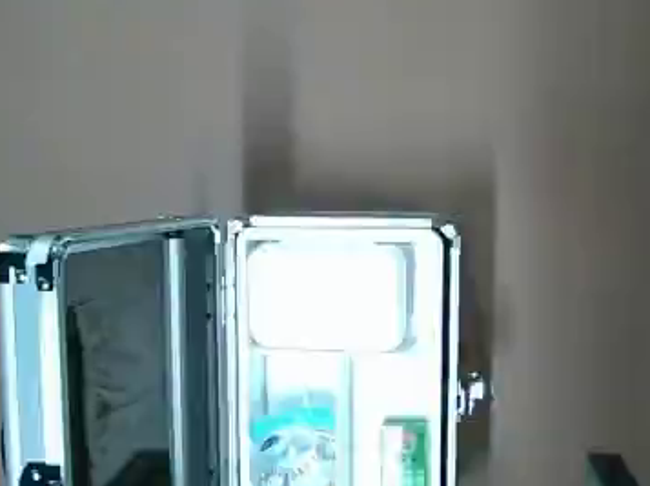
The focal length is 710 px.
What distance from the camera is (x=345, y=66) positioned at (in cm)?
60.3

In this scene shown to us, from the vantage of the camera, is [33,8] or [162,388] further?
[33,8]

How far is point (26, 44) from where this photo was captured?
65.0cm

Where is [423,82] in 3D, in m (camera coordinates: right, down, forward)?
(0.084, -0.136, 0.593)

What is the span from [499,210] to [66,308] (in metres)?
0.35

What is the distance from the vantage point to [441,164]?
596mm

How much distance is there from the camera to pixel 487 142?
58.8cm

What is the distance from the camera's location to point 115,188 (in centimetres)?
64.8

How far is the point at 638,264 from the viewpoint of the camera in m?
0.57

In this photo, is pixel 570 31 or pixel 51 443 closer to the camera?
pixel 51 443

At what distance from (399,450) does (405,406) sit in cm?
3.4

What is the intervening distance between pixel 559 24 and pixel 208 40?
0.982 feet

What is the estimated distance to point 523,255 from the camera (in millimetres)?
591

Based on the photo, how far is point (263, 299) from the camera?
521 mm

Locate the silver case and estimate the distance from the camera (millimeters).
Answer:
[317, 390], 533 millimeters

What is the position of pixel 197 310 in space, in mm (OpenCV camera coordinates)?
(-87, 47, 512)

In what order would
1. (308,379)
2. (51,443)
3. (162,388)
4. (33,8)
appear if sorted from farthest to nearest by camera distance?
(33,8) > (308,379) > (162,388) > (51,443)

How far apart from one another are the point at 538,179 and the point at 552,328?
130 mm
